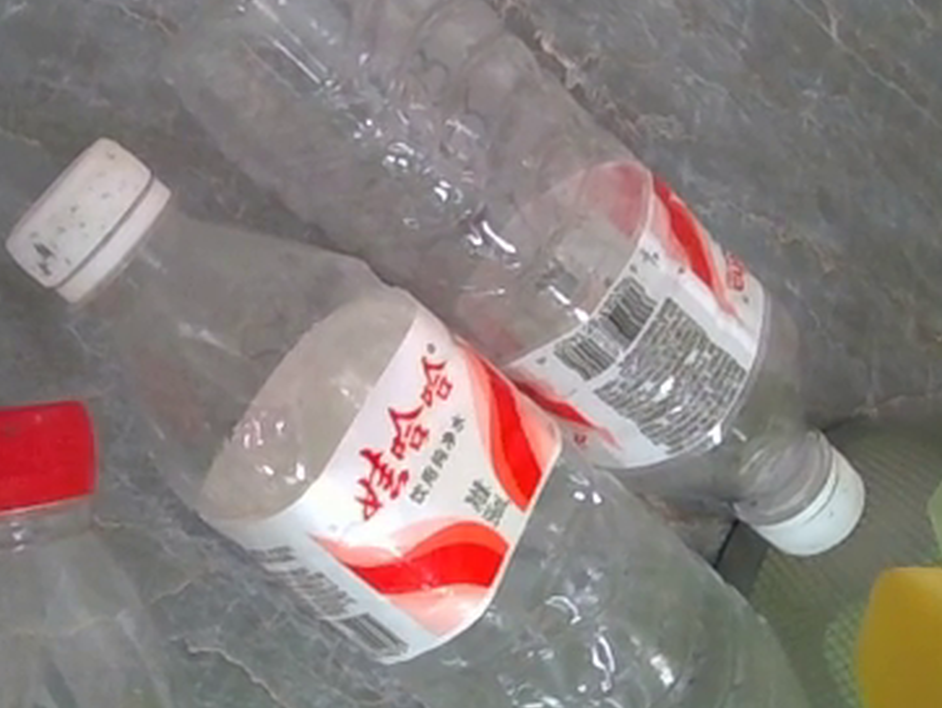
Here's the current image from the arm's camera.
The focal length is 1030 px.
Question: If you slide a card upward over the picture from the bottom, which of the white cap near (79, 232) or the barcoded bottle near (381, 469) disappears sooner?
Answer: the barcoded bottle

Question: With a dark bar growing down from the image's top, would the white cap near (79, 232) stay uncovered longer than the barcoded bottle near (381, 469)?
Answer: no

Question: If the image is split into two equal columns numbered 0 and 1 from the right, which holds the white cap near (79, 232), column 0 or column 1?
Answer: column 1

